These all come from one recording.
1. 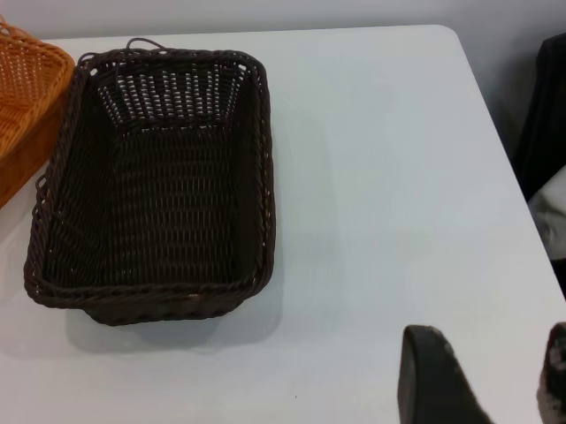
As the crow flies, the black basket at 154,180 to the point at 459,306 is 33.4 centimetres.
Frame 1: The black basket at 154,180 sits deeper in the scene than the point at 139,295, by 15.8 centimetres.
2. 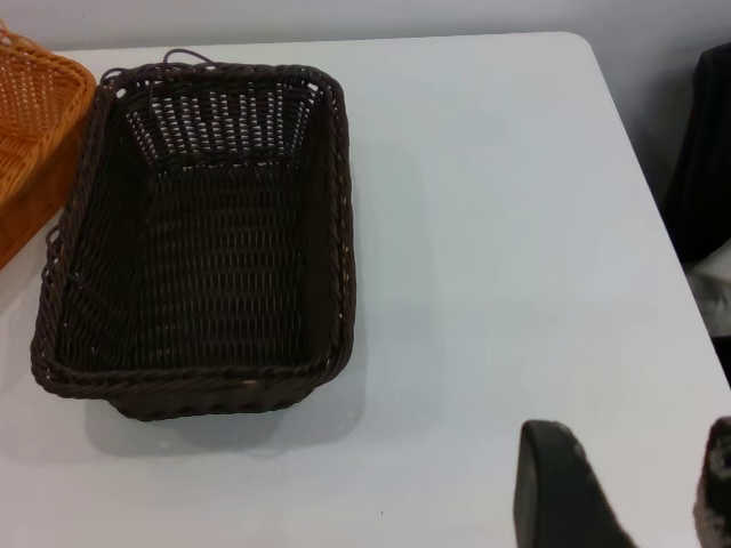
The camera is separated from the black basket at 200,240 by 57.6 centimetres.
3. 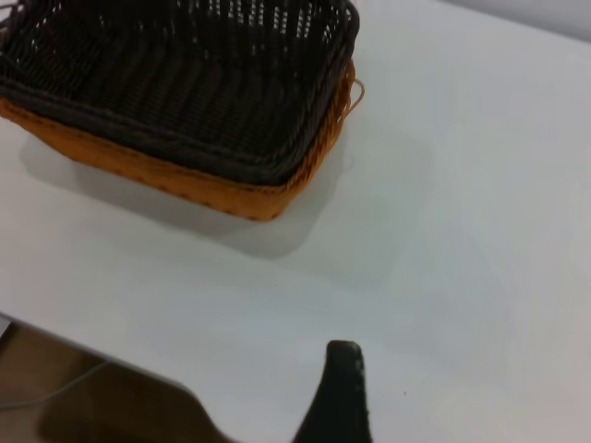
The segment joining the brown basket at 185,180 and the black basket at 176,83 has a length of 16.1 centimetres.
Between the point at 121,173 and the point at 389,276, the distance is 27.6 centimetres.
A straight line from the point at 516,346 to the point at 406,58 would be 34.6 centimetres long.
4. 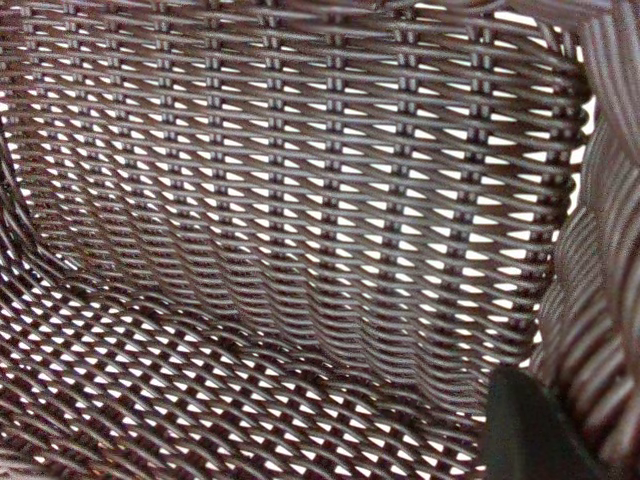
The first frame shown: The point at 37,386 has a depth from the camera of 46.6 centimetres.
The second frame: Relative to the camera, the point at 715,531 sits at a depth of 11.9 centimetres.
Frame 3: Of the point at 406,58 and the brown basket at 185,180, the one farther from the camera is the point at 406,58.
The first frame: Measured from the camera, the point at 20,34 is 61.2 centimetres away.
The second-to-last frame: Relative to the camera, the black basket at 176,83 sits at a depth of 60.5 centimetres.
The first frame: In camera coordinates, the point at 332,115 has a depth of 63.6 centimetres.
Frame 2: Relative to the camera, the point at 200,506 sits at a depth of 46.3 centimetres.
